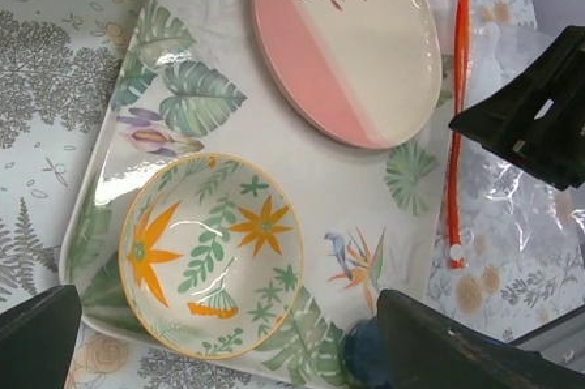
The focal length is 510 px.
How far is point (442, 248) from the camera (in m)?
0.495
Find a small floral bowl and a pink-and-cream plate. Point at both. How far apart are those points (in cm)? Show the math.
Small floral bowl: pixel (210, 242), depth: about 34.8 cm
Pink-and-cream plate: pixel (344, 22), depth: about 43.2 cm
Difference in the image plane: about 21.5 cm
Depth difference = 43.2 - 34.8 = 8.4 cm
Straight-line distance = sqrt(difference in the image plane^2 + depth difference^2) = sqrt(21.5^2 + 8.4^2) = 23.1 cm
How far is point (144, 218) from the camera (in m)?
0.311
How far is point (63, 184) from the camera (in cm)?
32.0
